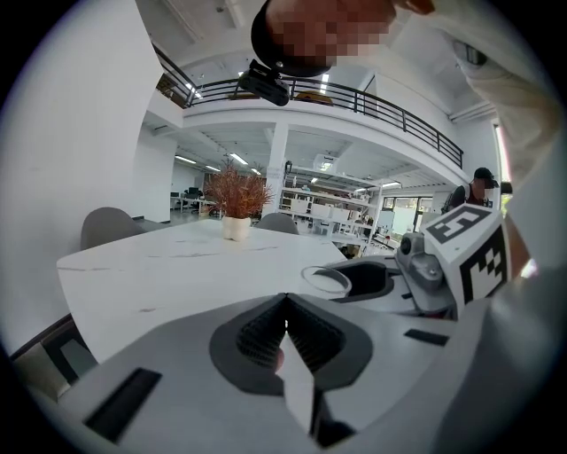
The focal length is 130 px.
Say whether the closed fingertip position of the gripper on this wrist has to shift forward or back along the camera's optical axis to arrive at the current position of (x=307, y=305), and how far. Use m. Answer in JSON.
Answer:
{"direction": "back", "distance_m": 0.028}

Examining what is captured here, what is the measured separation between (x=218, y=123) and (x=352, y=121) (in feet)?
9.057

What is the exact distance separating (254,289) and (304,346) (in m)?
0.159

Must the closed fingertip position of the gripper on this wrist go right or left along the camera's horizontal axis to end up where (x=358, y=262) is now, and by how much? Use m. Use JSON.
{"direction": "right", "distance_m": 0.090}

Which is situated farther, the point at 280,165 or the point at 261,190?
the point at 280,165

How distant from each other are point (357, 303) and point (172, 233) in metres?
0.541

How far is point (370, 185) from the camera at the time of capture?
241.2 centimetres

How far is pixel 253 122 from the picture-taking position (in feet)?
7.365

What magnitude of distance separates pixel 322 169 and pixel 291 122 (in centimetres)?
108.3

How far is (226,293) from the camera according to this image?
19.4cm

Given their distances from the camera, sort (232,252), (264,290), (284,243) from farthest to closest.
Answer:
(284,243) → (232,252) → (264,290)

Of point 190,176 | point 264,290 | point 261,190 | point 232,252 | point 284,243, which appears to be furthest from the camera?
point 190,176

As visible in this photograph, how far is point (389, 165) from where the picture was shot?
3.010 metres

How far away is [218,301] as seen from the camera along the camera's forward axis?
0.561ft

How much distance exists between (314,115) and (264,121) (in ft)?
3.183

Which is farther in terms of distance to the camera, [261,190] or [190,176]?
[190,176]

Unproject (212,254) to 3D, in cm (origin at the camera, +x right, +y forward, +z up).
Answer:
(-18.1, 31.7, -6.9)

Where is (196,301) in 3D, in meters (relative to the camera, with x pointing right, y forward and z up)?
(-0.125, 0.159, -0.107)

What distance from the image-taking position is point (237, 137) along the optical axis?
3445mm

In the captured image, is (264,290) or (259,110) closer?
(264,290)

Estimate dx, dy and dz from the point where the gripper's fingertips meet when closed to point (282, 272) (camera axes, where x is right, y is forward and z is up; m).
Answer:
(-0.009, 0.187, -0.051)

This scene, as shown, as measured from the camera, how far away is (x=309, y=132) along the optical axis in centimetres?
233.1

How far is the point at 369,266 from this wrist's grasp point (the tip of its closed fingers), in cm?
10.4

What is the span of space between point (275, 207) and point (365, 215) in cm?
199.7

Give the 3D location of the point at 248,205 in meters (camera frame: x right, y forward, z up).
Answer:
(-0.111, 0.422, 0.071)

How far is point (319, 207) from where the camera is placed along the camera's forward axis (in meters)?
2.603

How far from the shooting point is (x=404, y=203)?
13.435 feet
